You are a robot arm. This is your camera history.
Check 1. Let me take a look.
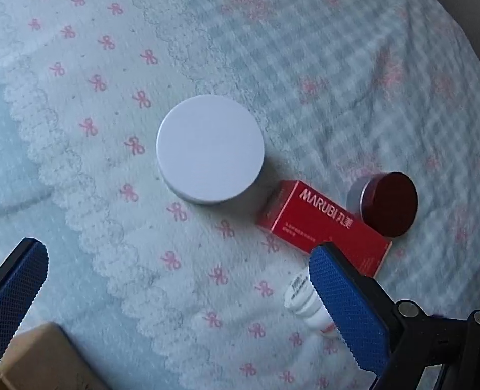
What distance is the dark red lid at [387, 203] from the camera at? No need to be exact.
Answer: Around 231 mm
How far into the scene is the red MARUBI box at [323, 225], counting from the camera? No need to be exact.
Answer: Around 217 mm
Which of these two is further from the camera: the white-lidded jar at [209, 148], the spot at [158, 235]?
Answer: The spot at [158, 235]
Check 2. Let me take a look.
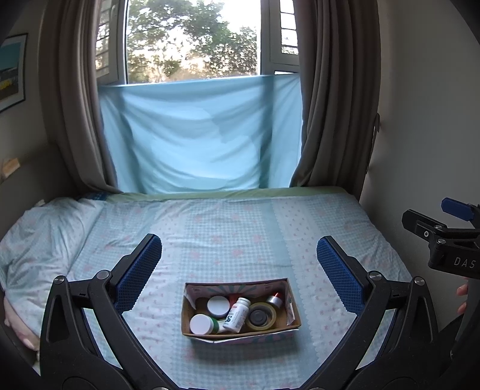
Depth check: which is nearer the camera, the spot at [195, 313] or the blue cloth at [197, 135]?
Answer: The spot at [195, 313]
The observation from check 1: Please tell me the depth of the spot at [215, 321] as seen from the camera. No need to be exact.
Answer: Around 238 mm
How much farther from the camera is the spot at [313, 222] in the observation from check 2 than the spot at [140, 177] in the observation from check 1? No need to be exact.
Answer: 586 mm
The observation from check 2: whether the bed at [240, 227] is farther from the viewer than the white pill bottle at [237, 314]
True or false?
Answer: True
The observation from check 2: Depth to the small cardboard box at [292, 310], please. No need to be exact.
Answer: Around 417 mm
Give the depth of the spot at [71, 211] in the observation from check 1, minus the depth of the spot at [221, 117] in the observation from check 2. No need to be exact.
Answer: -817 mm
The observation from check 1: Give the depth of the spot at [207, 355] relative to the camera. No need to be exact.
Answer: Around 237 mm
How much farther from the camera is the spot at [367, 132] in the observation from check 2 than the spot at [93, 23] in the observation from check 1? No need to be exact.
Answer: 636 mm
